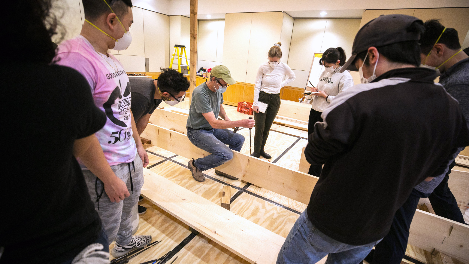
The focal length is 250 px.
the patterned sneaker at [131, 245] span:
256 mm
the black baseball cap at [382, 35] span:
319 mm
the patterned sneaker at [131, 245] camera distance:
1465 mm
